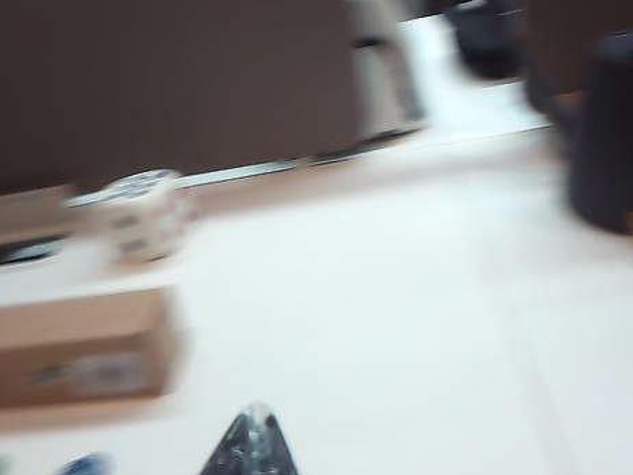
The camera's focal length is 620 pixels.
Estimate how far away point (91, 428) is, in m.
0.521
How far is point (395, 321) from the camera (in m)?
0.567
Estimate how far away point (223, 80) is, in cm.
82.1
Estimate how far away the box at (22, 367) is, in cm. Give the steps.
Real span ~ 8.7 cm
Opposite edges: (18, 305), (25, 404)
Apparent span = sqrt((25 - 18)**2 + (404 - 305)**2) = 99 px
Distance = focal length * real span / apparent span = 620 * 8.7 / 99 = 54.5 cm
